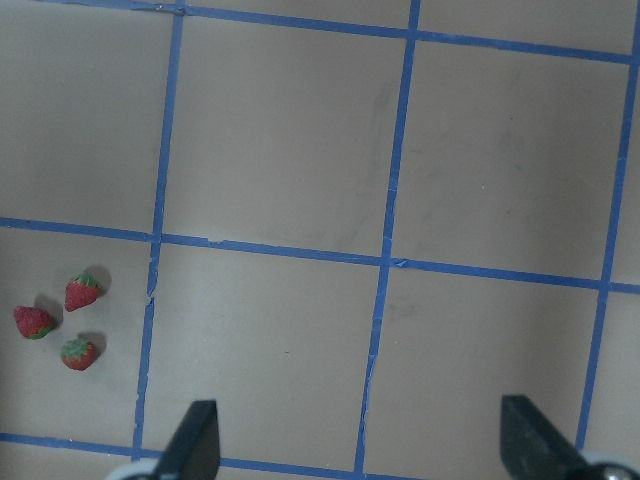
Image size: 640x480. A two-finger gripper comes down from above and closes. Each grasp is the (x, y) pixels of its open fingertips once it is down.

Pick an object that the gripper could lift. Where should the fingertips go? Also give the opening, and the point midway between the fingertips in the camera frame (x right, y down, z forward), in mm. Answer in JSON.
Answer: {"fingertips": [[28, 291], [51, 344]], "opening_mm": 61, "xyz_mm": [-297, 81, 489]}

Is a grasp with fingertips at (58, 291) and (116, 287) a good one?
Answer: Yes

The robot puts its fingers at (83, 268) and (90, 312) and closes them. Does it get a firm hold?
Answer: Yes

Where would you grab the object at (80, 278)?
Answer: [[78, 266], [96, 312]]

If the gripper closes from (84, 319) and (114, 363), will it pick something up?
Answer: No

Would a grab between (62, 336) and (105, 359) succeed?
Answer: Yes

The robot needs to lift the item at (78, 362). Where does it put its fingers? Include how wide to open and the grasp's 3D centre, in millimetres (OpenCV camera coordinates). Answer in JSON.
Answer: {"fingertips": [[69, 328], [97, 373]], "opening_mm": 56, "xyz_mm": [-253, 116, 492]}

